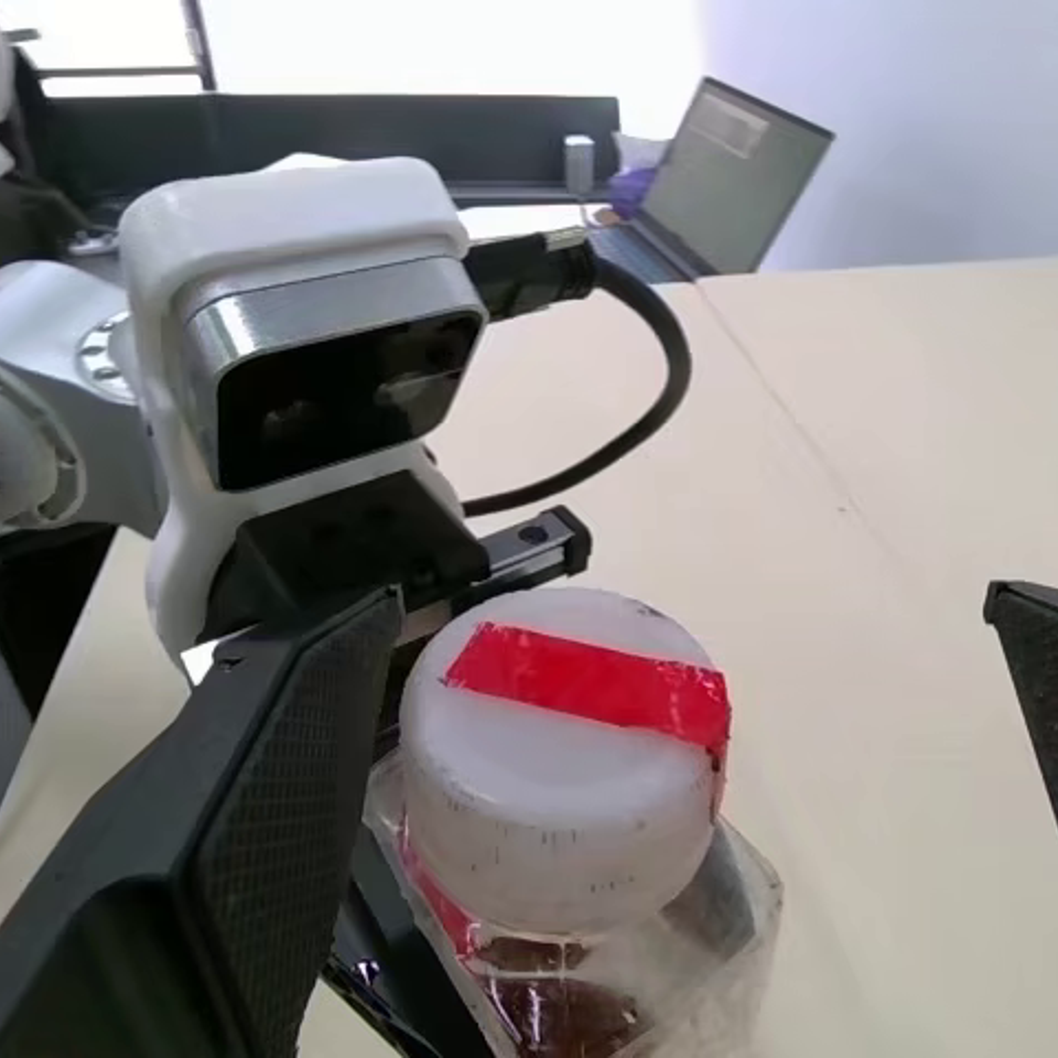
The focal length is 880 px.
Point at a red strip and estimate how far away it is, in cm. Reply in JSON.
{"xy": [527, 666], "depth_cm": 10.2}
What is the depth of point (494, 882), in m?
0.09
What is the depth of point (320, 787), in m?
0.07
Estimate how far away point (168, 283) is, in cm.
11.0
